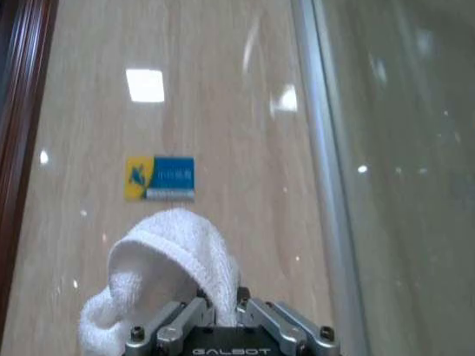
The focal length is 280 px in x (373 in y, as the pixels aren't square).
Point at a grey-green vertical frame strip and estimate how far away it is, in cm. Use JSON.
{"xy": [307, 22], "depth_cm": 63.6}
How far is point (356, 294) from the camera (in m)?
0.473
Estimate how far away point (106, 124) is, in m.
0.534
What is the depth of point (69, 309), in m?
0.440
